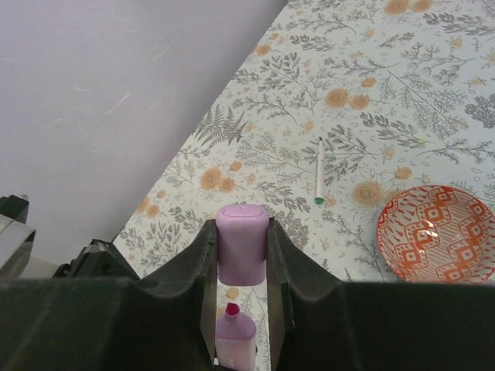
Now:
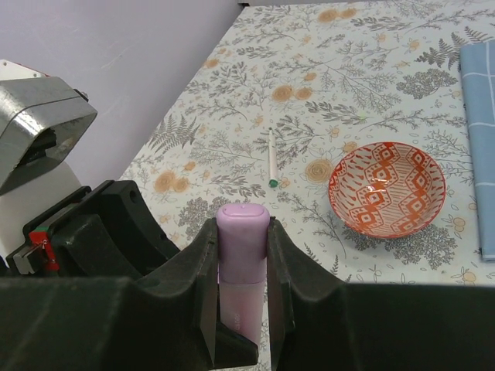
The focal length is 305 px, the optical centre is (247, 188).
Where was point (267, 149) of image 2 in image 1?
[316, 161]
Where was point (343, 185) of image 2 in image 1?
[392, 221]
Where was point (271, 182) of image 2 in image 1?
[317, 199]
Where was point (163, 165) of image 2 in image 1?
[209, 160]
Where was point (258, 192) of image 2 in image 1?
[303, 207]
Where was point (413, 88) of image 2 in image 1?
[484, 114]
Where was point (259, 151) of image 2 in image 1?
[307, 161]
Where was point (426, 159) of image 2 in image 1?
[486, 214]
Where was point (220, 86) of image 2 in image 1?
[270, 79]
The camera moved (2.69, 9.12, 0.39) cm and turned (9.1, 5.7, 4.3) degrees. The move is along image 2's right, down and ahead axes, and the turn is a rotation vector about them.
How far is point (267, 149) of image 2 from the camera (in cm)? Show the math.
In image 1: (316, 161)
Lens distortion: small
Corrected for the turn = (316, 161) rotated by (-9.1, -5.7, -4.3) degrees = (284, 206)
Disparity in y = 206 − 149 = 57 px
Pixels from centre = 206 − 188 = 18 px
Depth = (focal length × move down − pixels from centre × move ahead) ÷ disparity = (305 × 9.12 − 18 × 0.39) ÷ 57 = (2781.6 − 7.02) ÷ 57 = 2774.58 ÷ 57 = 48.7 cm
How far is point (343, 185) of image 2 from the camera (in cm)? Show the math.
In image 1: (392, 221)
Lens distortion: small
Corrected for the turn = (392, 221) rotated by (-9.1, -5.7, -4.3) degrees = (363, 259)
Disparity in y = 259 − 185 = 74 px
Pixels from centre = 259 − 188 = 71 px
Depth = (focal length × move down − pixels from centre × move ahead) ÷ disparity = (305 × 9.12 − 71 × 0.39) ÷ 74 = (2781.6 − 27.69) ÷ 74 = 2753.91 ÷ 74 = 37.2 cm
